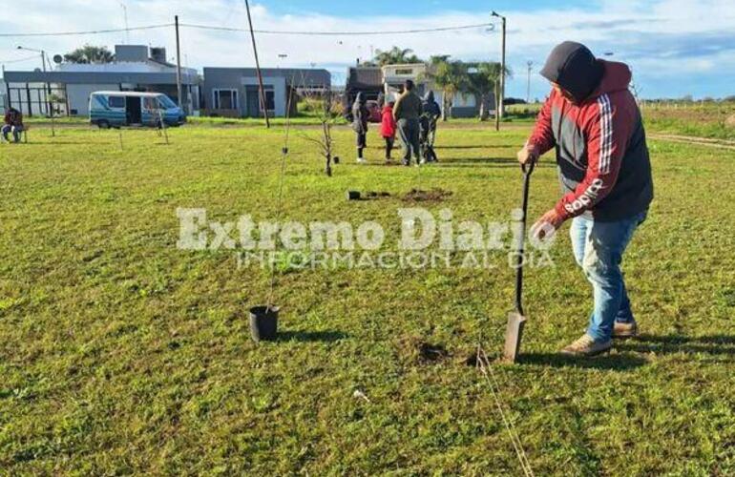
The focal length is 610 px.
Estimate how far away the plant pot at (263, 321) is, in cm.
392.4
